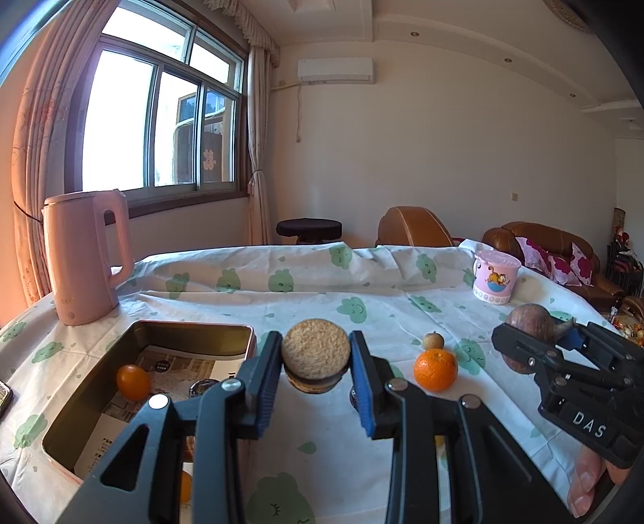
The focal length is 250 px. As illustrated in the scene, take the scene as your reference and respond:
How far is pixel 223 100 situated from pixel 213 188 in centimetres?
91.9

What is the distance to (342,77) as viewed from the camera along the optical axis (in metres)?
1.927

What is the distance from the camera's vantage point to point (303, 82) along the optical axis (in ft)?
6.735

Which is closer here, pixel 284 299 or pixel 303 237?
pixel 284 299

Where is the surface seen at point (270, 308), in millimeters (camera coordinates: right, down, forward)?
(-67, 49, 366)

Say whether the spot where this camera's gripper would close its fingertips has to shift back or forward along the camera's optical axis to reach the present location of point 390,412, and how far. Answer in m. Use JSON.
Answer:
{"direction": "back", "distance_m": 0.061}

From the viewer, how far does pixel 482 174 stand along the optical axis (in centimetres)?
204.0

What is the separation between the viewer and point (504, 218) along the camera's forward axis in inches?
84.00

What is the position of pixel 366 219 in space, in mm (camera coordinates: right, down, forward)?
(541, -589, 2494)

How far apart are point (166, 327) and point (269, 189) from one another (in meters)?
2.461

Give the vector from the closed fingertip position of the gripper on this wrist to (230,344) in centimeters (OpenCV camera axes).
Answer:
(-9.0, 3.8, 11.4)

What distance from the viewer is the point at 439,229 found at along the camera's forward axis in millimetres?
1295

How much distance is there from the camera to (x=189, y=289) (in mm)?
384

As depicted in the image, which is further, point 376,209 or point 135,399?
point 376,209

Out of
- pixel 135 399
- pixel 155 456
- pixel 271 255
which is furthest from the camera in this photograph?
pixel 271 255

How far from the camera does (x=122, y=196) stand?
296mm

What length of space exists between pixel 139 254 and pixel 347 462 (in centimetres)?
140.4

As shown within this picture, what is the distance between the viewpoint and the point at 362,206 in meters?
2.453

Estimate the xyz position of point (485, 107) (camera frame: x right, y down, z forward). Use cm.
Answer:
(188.6, -187.0, 174.4)

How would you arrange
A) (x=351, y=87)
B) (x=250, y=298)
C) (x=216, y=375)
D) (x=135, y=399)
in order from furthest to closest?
(x=351, y=87), (x=250, y=298), (x=216, y=375), (x=135, y=399)

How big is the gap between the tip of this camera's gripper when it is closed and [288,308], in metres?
0.241

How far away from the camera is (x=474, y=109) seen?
179.2cm

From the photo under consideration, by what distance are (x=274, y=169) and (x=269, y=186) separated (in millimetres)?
212

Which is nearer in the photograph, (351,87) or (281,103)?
(351,87)

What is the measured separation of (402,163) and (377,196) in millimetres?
451

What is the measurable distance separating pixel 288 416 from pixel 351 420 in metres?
0.053

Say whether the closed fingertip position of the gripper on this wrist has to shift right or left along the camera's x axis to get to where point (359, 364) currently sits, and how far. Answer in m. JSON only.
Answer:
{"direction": "right", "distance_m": 0.018}
